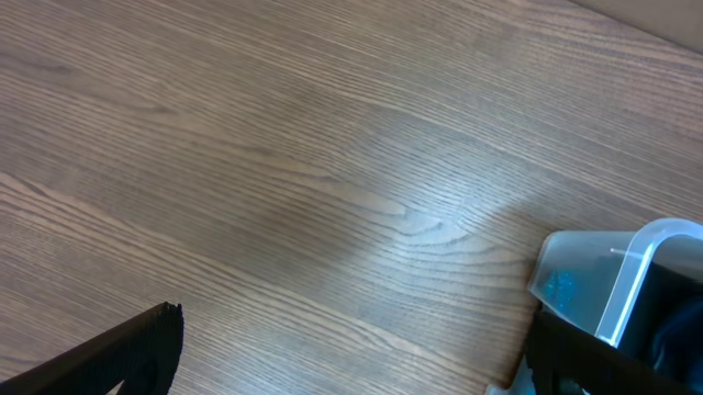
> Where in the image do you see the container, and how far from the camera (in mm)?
(x=615, y=275), 230 millimeters
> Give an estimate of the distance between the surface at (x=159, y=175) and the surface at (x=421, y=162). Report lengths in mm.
~262 millimeters
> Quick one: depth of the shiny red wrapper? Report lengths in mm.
There isn't a shiny red wrapper in this view.
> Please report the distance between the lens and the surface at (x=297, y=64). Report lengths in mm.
~355 millimeters
